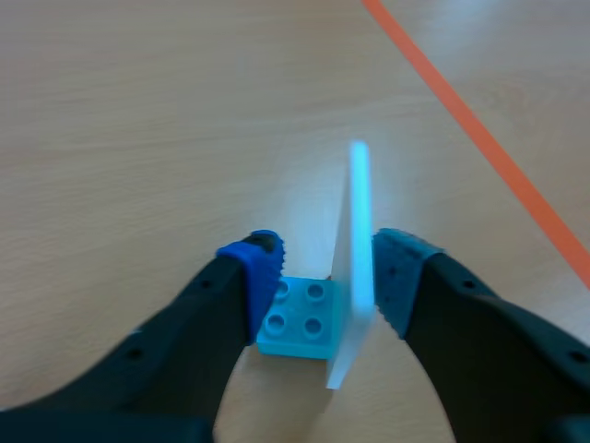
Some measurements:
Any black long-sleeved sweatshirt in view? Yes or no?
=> No
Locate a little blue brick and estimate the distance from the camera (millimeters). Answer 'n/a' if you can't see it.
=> (299,318), 167 mm
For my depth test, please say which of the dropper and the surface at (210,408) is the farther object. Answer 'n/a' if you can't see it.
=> n/a
